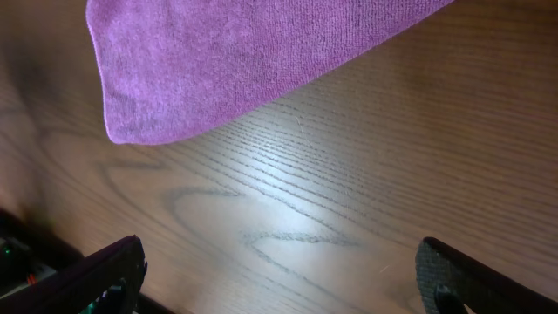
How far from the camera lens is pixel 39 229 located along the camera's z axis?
0.419 meters

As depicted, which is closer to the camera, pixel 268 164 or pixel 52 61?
pixel 268 164

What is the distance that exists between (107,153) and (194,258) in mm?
151

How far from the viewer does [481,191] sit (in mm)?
184

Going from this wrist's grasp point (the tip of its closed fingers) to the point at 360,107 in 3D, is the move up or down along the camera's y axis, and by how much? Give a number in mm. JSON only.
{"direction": "up", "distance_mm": 68}

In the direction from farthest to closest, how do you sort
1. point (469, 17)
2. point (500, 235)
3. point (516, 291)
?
1. point (500, 235)
2. point (469, 17)
3. point (516, 291)

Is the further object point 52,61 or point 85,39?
point 52,61

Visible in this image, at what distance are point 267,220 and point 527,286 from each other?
193 millimetres

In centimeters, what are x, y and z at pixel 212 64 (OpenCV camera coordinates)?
(-5.1, -7.2, 22.3)

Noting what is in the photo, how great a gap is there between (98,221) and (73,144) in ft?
0.330

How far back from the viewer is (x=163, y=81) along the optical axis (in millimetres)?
250

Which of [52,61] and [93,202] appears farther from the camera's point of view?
[93,202]

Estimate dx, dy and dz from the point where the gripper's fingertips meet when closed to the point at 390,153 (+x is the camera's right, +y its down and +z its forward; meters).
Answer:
(0.080, -0.036, 0.104)

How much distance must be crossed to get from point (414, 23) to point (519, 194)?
0.126 m

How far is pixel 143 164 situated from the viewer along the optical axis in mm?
294

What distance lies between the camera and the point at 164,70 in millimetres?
246

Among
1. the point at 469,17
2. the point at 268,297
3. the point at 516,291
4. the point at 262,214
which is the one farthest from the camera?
the point at 268,297

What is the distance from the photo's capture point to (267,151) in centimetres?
23.5

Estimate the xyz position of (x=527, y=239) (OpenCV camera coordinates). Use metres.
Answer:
(0.163, 0.054, 0.182)

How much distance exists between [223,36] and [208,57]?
20 millimetres

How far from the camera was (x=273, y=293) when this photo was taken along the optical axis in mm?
280

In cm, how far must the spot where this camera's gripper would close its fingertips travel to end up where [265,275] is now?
19.9

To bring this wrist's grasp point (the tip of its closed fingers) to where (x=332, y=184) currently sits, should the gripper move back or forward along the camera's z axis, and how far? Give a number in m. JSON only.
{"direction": "forward", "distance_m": 0.127}

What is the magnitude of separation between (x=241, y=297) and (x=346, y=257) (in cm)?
13.2

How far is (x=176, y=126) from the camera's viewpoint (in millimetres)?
255

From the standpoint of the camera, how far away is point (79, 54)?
28.2cm

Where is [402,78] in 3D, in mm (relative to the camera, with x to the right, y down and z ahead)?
(81, -50, 182)
